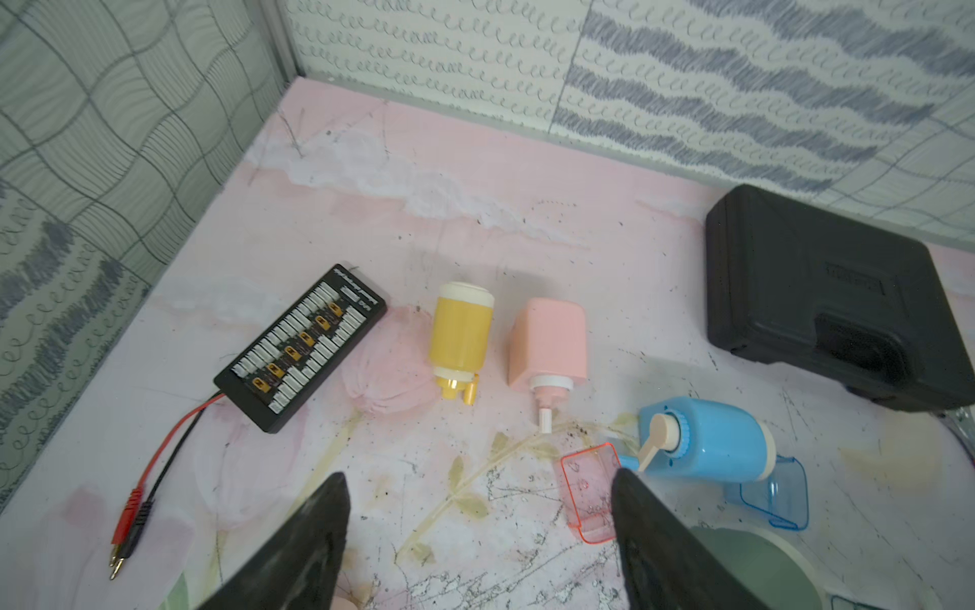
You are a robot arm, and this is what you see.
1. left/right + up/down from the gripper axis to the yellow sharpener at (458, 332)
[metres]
0.017 m to the left and 0.055 m down
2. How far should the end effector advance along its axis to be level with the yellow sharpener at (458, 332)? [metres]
0.162 m
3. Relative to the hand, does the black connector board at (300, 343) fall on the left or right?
left
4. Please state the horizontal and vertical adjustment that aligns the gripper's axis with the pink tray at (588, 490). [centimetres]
9.6 cm to the right and 19.5 cm down
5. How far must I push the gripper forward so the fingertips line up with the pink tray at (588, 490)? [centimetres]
13.7 cm
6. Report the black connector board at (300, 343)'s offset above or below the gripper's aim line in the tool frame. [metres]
0.089 m down
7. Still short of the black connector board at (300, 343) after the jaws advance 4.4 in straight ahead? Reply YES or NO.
YES
